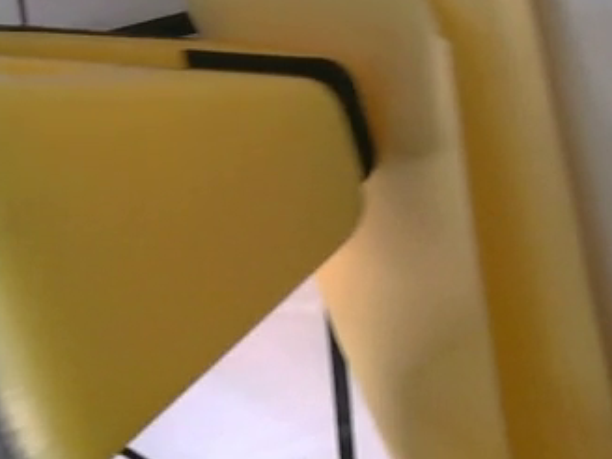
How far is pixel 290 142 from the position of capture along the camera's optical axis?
2.68 inches

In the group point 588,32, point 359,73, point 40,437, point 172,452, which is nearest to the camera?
point 40,437

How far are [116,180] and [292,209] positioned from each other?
18 millimetres

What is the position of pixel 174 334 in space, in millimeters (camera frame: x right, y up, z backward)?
(-11, -9, -61)

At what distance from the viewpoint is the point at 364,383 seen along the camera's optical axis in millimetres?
113

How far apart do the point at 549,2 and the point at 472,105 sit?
14 millimetres

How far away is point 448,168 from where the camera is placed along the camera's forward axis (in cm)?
9.3

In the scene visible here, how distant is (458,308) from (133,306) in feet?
0.168

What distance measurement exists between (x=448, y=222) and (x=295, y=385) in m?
0.048

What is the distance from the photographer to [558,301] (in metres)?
0.086

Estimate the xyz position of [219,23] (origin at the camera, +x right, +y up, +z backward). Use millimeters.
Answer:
(-14, 34, -121)

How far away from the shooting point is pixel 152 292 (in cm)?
5.9

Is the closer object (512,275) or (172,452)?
(512,275)

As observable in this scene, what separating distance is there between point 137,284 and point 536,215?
0.049 meters

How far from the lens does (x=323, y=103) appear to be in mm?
73

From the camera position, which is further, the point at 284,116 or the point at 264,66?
the point at 264,66

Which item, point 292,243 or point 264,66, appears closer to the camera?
point 292,243

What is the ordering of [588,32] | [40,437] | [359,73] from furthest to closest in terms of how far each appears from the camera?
1. [359,73]
2. [588,32]
3. [40,437]

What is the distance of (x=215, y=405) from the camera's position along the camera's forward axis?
0.491 ft

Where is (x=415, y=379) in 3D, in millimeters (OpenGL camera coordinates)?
(15, -21, -105)

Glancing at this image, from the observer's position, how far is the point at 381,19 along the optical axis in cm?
9.6

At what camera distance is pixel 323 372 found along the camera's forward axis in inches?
4.80
